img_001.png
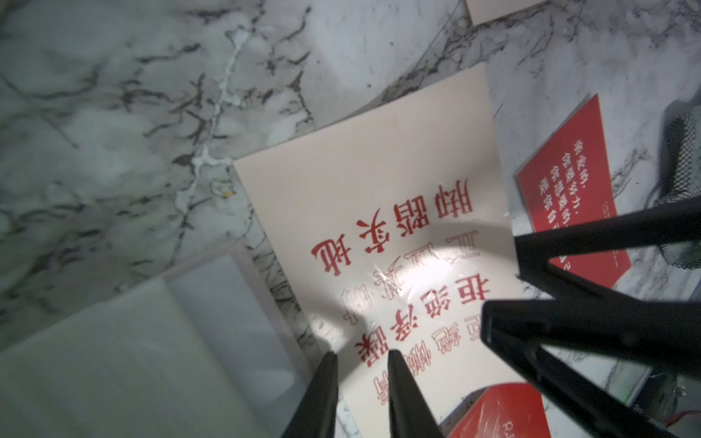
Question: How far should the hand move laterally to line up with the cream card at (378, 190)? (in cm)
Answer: 0.8 centimetres right

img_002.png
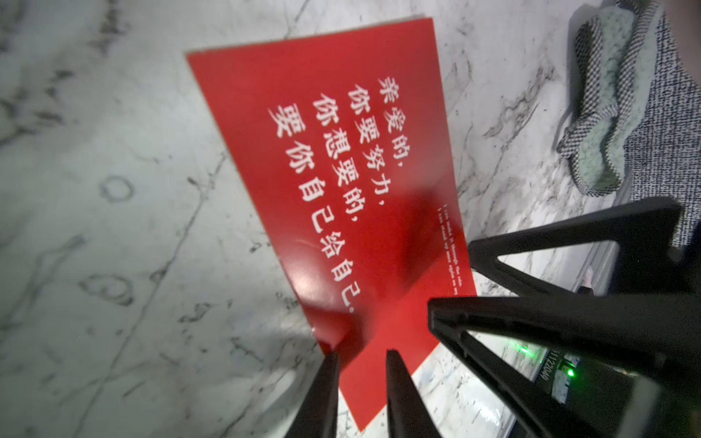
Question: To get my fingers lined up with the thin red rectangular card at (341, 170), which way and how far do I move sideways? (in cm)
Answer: 0.5 centimetres left

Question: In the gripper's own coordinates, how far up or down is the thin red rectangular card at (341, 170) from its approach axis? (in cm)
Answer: 6.6 centimetres up

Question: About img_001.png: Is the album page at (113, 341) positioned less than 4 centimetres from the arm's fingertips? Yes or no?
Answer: No

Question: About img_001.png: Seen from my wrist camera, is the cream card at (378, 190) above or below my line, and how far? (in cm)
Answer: 5.7 centimetres up

